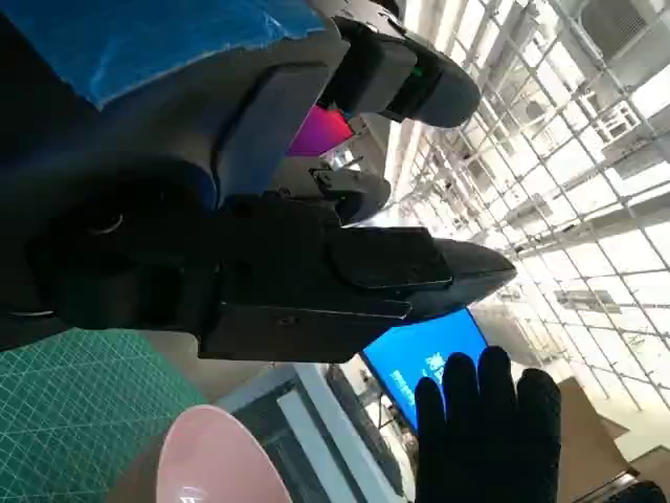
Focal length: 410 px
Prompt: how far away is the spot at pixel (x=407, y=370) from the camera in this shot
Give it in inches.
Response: 48.4

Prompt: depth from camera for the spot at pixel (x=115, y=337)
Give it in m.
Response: 0.416

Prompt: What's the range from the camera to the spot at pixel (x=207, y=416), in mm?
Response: 327

